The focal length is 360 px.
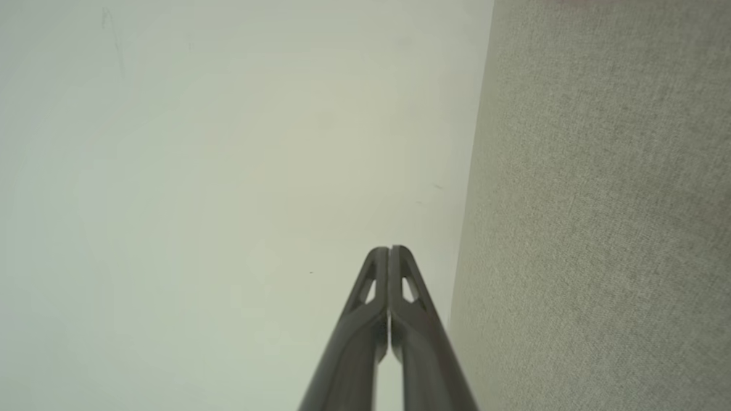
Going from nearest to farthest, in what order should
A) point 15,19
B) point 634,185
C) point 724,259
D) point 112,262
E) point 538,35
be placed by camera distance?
point 724,259
point 634,185
point 538,35
point 15,19
point 112,262

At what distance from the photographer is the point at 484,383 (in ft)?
1.109

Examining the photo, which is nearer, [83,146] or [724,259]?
[724,259]

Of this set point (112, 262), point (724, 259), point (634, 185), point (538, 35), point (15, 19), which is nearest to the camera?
point (724, 259)

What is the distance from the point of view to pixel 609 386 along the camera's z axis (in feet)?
0.543

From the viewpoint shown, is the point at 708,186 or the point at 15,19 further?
the point at 15,19

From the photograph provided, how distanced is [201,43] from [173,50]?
35 millimetres

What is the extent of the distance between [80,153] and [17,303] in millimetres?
274

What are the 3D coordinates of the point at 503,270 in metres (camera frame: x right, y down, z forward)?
(0.126, 0.058, 0.307)

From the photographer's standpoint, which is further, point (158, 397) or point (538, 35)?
point (158, 397)

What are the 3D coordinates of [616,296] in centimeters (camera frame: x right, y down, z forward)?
(13.1, 4.6, 16.7)

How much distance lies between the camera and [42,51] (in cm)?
47.2

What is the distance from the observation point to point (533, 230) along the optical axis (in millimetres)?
257

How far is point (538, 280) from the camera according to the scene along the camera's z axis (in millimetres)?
242

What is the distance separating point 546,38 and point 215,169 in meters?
0.433

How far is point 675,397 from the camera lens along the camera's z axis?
0.129m

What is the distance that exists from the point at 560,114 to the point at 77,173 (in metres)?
0.594

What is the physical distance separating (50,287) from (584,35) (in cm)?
73.8

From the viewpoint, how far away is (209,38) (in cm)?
47.6

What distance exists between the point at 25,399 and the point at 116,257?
0.341 m

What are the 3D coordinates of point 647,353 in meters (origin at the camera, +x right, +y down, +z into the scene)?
(0.133, 0.069, 0.145)

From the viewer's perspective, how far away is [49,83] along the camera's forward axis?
48.6 centimetres

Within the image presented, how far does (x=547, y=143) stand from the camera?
0.248 m
